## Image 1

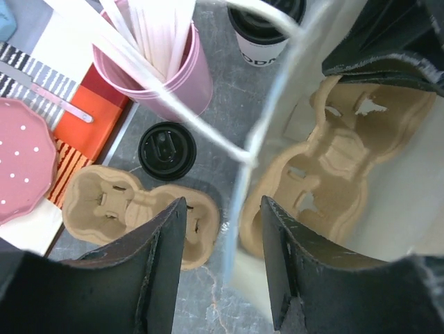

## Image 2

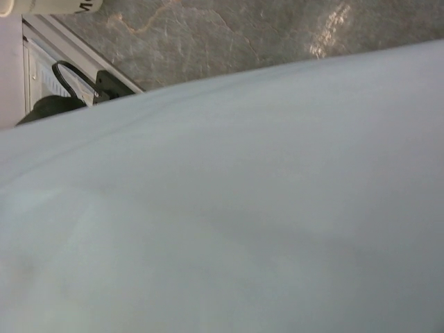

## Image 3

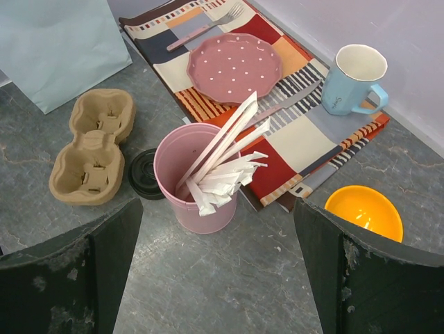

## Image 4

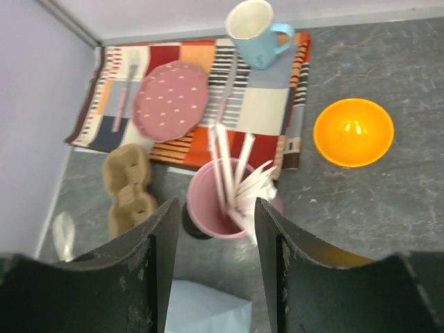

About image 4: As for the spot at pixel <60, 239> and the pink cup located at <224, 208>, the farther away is the spot at pixel <60, 239>.
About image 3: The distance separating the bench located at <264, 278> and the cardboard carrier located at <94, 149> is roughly thirty-four centimetres.
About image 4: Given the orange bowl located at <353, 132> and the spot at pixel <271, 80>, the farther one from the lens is the spot at pixel <271, 80>.
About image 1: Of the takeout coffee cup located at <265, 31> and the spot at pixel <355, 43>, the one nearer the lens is the spot at pixel <355, 43>.
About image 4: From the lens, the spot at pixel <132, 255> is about seven centimetres away.
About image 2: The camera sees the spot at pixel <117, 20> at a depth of thirty-five centimetres.
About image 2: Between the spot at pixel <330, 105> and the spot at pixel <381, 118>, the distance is three centimetres.
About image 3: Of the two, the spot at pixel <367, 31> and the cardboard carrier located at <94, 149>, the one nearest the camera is the cardboard carrier located at <94, 149>.
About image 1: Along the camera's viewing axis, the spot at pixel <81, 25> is twenty-five centimetres out.
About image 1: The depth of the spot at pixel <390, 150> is twenty-three centimetres.
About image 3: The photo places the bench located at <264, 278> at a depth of forty-one centimetres.
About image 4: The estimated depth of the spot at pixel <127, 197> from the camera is fifty-three centimetres.
